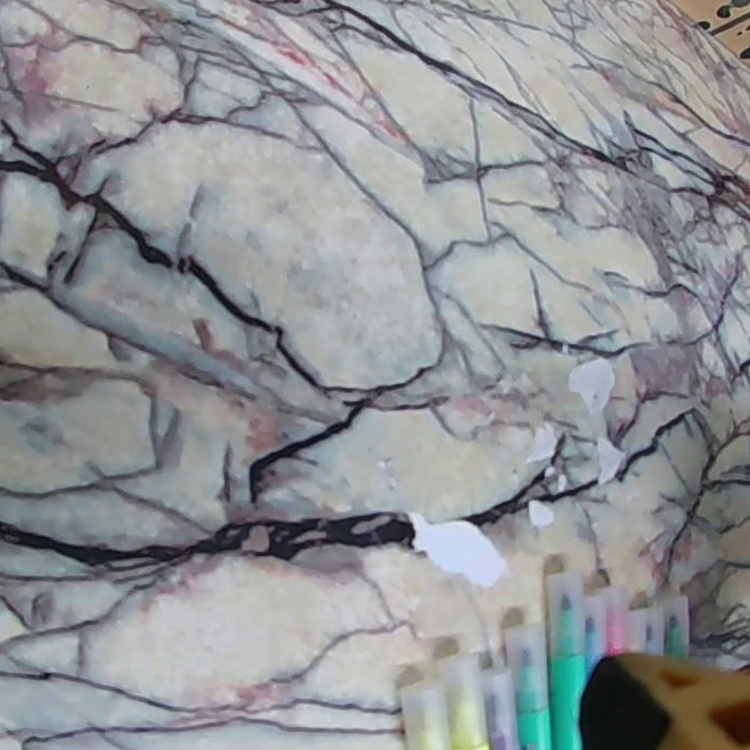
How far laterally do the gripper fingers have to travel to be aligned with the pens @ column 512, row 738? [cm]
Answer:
right: 9.8 cm
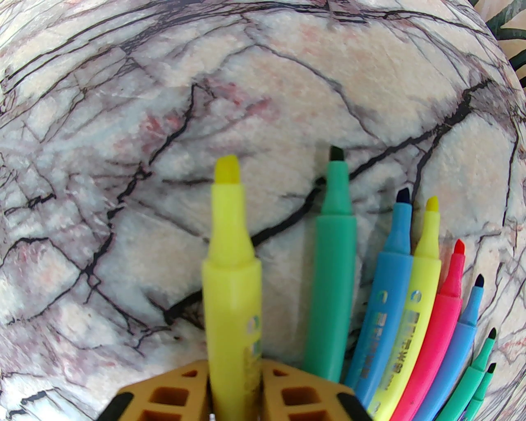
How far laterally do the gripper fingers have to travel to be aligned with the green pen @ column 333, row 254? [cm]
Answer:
right: 2.9 cm
